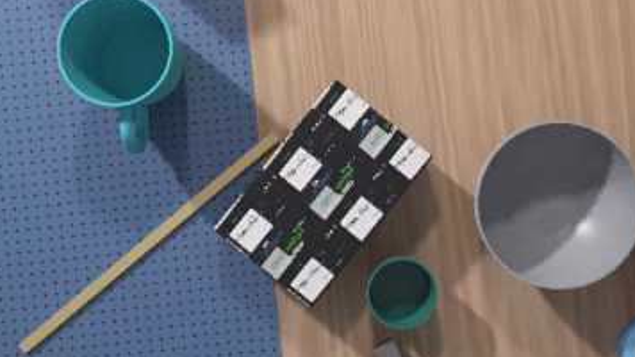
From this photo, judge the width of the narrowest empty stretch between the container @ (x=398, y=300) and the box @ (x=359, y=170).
2.0 cm
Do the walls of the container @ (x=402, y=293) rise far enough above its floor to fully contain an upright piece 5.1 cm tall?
No
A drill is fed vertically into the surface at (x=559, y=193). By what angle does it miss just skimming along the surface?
90°
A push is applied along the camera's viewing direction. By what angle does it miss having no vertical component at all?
89°
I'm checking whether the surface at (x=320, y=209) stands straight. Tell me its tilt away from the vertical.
90°
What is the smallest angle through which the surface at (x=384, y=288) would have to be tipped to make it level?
0°
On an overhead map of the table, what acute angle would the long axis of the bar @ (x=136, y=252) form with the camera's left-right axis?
40°
